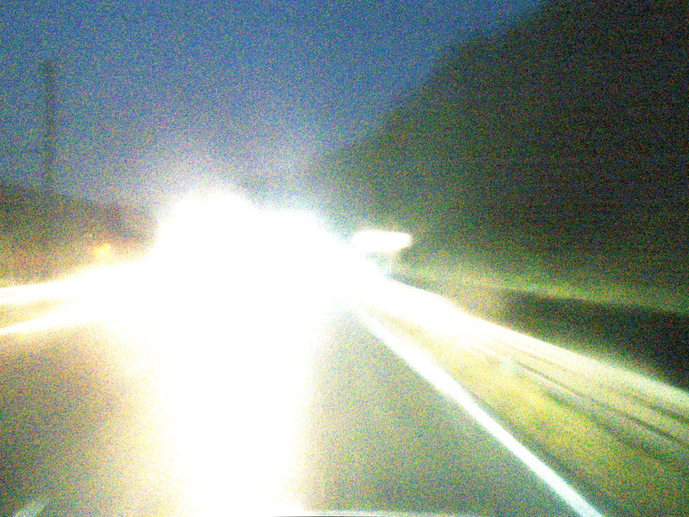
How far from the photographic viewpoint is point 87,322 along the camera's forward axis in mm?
15617

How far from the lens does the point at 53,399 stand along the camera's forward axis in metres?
7.34

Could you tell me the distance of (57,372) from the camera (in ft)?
28.4

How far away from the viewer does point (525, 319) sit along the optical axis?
42.8ft

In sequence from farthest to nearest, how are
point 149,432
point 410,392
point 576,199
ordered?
point 576,199 → point 410,392 → point 149,432

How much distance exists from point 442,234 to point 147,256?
13360 mm

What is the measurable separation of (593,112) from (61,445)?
17.3 m

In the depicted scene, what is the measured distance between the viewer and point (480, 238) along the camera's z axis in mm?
25344

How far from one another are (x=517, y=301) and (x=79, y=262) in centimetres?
6376

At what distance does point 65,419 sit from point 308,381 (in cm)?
313

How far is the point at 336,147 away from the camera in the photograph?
3319 cm

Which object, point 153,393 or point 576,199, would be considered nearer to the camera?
point 153,393

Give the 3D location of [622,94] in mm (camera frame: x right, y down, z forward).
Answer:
(7108, -3998, 17921)

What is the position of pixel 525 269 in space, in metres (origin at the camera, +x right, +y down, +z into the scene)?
(4.54, 0.26, 17.61)

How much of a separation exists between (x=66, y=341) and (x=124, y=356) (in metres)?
2.55

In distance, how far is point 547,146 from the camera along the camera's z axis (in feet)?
69.7

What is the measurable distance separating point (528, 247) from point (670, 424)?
15168mm

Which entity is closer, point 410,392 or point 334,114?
point 410,392

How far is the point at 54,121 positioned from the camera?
28.3 meters

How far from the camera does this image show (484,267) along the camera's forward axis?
21107 millimetres

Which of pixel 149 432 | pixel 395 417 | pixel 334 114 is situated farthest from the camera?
pixel 334 114

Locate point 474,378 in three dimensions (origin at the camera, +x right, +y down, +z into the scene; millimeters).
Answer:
(1616, 1425, 8689)

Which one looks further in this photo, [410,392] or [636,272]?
[636,272]
